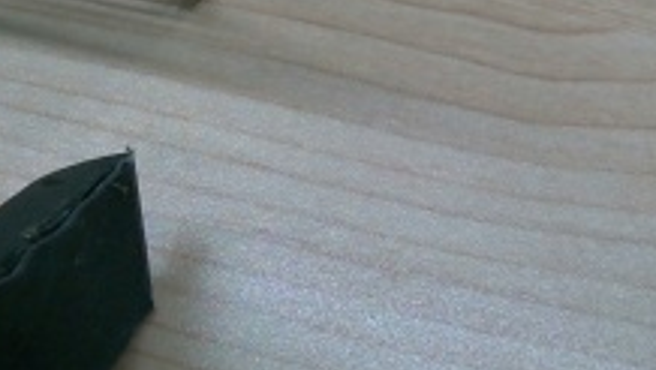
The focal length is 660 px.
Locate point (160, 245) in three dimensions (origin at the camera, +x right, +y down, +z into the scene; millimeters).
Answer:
(-25, 9, 104)

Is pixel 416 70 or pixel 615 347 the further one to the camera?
pixel 416 70

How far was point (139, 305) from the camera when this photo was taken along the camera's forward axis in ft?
0.293

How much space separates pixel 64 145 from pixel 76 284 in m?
0.048

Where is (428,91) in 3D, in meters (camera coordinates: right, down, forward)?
(0.017, -0.016, 0.109)

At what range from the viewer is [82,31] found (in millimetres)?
122

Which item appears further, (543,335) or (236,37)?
(236,37)

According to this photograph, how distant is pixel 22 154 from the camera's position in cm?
11.3

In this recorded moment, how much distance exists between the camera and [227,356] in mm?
97

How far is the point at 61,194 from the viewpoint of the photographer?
0.240 feet

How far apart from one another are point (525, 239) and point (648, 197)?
21mm

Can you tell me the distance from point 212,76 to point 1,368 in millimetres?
64

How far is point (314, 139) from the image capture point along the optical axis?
108mm

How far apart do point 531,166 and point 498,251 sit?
15 mm

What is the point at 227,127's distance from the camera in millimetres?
111

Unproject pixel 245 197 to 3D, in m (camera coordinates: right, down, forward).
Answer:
(-0.013, 0.002, 0.106)

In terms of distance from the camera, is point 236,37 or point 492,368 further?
point 236,37

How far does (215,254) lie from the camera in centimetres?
10.3

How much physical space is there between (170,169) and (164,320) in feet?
0.079

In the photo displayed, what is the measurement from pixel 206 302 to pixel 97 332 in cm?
2.5

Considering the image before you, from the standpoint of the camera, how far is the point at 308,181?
10.5cm
